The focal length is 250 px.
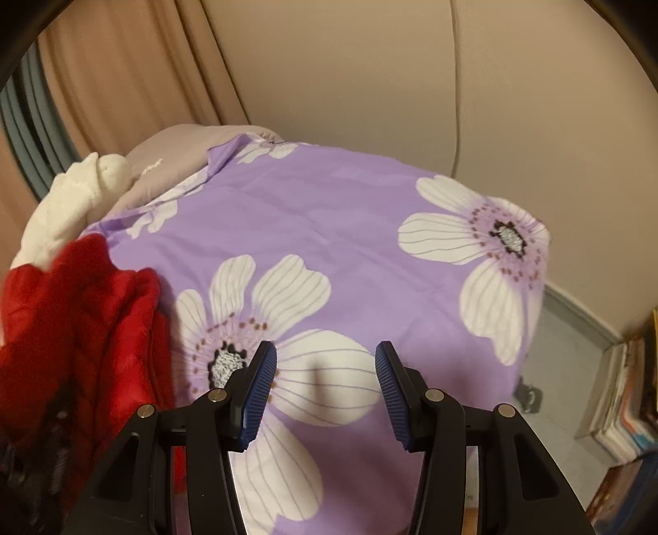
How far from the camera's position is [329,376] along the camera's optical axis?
0.543 ft

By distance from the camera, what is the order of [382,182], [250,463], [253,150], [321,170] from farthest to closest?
[253,150] > [321,170] > [382,182] > [250,463]

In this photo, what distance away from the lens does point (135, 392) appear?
0.428 feet

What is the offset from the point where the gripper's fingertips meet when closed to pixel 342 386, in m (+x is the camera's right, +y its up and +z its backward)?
(0.008, -0.034, -0.030)

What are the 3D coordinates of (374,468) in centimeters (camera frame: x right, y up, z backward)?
(2.9, -11.6, -12.5)

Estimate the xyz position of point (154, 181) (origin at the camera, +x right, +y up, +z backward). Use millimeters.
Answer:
(-405, 233, -454)

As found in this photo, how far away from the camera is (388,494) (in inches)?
4.46

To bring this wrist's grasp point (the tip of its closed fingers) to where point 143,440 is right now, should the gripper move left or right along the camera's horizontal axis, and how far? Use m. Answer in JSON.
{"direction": "left", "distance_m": 0.055}

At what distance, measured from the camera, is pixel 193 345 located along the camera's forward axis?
209 mm

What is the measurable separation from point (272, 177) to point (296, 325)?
0.261m

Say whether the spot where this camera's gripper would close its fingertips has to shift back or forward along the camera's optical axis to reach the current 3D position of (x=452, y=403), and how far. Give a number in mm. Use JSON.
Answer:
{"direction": "back", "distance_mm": 61}

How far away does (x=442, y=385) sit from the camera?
0.485 feet

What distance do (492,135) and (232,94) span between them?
129.8 centimetres

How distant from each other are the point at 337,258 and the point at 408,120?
0.601m

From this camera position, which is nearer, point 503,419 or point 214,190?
point 503,419

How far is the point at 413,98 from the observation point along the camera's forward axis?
517 mm

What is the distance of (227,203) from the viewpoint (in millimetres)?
350

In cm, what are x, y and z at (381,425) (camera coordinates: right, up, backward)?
(3.4, -9.1, -14.0)

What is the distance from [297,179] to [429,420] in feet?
1.110

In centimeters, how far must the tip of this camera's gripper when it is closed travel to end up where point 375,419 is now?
6.1

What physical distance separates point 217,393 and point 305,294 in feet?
0.469

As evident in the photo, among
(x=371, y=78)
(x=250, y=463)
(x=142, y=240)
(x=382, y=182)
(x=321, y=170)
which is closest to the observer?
(x=250, y=463)

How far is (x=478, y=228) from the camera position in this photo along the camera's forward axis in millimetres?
214

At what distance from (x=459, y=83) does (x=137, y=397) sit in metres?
0.742

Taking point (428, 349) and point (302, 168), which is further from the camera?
point (302, 168)

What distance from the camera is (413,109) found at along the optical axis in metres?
0.544

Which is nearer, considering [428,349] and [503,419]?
[503,419]
